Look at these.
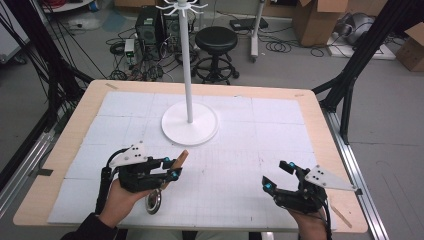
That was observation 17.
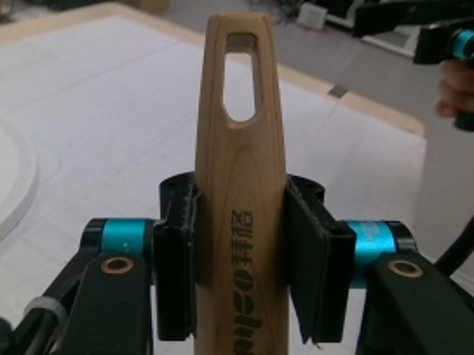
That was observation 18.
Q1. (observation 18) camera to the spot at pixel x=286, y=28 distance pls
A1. about 293.1 cm

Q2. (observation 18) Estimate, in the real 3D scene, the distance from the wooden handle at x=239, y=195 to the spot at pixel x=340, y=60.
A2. about 277.2 cm

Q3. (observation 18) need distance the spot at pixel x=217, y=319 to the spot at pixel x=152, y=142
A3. about 29.1 cm

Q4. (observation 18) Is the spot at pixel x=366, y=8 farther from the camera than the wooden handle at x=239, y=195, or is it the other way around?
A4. the spot at pixel x=366, y=8

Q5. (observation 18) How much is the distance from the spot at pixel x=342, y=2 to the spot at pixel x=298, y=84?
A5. about 299.5 cm

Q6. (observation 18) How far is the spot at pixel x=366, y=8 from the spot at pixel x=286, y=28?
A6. about 282.5 cm

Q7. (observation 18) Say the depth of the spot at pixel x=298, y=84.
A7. about 57.5 cm

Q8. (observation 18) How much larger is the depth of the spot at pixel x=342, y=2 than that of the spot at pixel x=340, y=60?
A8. about 53.4 cm

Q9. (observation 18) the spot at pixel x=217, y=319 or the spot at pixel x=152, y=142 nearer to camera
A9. the spot at pixel x=217, y=319

